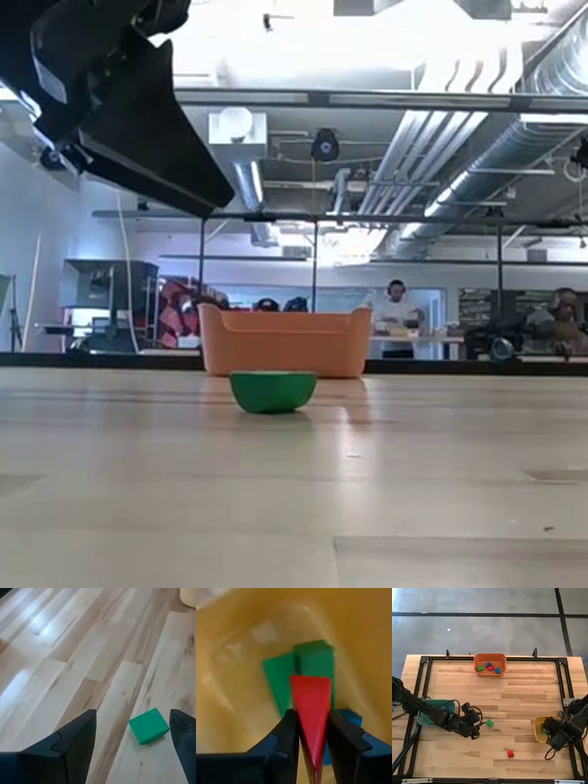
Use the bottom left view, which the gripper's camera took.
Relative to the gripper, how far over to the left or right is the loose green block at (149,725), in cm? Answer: 2.4cm right
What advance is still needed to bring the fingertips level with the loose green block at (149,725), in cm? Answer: 7.6cm
